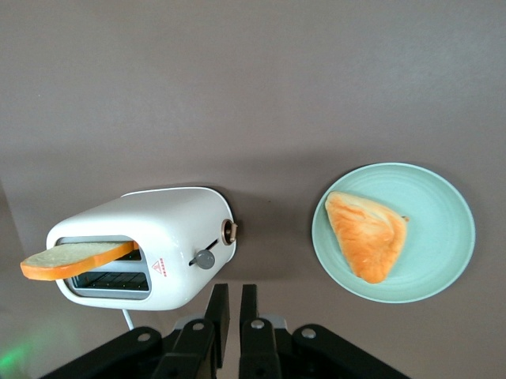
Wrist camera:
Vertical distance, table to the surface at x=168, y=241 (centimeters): 15.8
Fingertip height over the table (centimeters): 30.4
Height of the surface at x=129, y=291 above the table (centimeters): 15.3
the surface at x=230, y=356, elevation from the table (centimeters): 0.0
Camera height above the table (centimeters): 43.2
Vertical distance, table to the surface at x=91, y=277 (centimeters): 12.9
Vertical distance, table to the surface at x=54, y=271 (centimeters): 22.5
